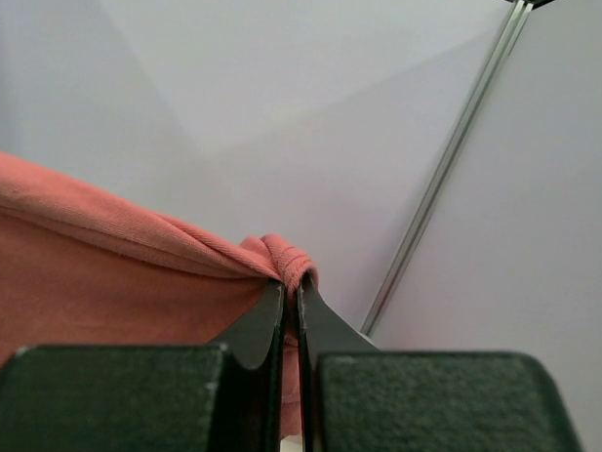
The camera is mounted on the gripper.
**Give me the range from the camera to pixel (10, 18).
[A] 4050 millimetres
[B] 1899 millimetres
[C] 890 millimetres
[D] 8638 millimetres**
[C] 890 millimetres

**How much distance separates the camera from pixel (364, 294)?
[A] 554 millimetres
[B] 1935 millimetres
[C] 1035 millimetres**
[C] 1035 millimetres

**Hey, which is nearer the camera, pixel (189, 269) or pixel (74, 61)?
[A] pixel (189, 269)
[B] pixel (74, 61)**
[A] pixel (189, 269)

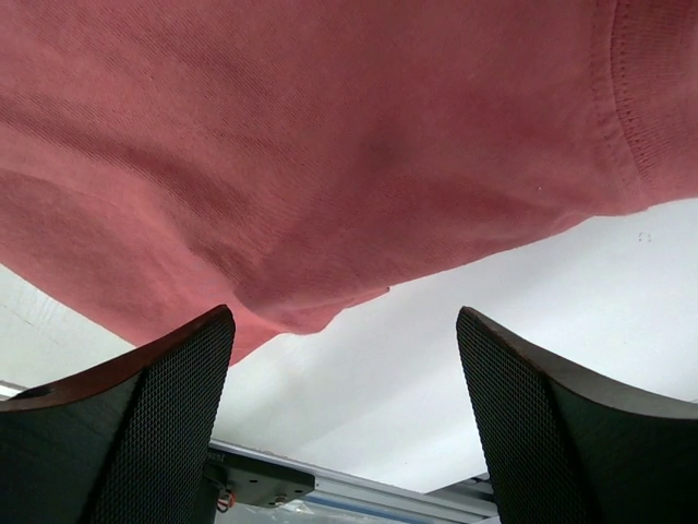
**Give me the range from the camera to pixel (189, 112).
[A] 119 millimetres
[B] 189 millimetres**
[A] 119 millimetres

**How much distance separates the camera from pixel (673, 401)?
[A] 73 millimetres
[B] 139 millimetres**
[A] 73 millimetres

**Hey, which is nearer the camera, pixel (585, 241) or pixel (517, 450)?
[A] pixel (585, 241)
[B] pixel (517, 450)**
[B] pixel (517, 450)

